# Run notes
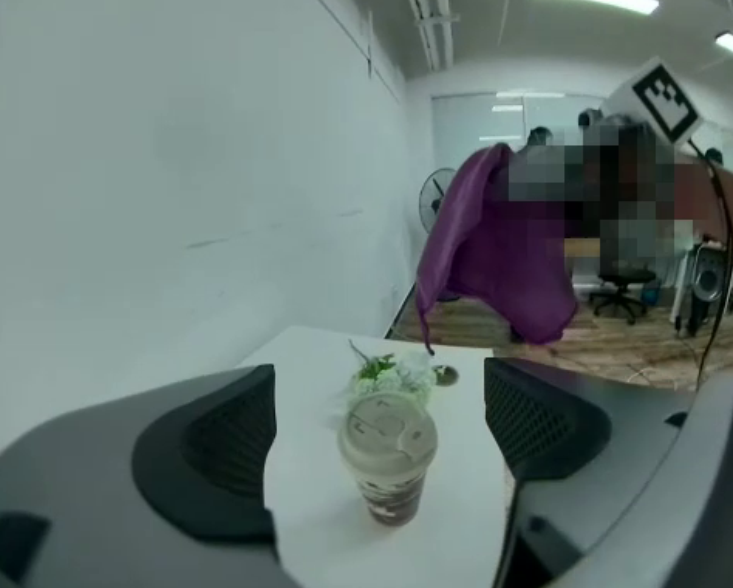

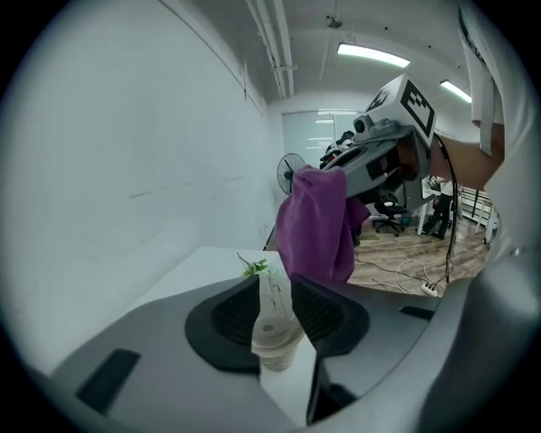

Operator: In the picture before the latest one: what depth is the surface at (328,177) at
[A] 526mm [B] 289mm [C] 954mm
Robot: C
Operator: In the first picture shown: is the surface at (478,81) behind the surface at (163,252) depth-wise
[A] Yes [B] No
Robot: A
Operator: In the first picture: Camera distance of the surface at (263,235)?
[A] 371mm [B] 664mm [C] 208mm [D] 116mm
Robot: B
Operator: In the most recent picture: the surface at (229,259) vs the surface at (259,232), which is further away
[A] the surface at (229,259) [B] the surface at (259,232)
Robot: B
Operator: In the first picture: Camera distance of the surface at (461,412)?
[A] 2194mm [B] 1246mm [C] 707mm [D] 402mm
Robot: D
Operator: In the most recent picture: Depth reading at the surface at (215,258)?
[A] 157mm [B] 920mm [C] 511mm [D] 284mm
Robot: C
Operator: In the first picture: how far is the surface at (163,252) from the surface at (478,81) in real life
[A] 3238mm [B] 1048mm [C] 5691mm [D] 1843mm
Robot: A
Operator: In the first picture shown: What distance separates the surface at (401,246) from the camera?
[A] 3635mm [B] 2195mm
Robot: B
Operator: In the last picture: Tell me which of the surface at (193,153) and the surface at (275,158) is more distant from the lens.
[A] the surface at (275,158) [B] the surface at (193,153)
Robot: A
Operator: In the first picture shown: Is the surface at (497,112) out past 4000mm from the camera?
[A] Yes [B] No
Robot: B
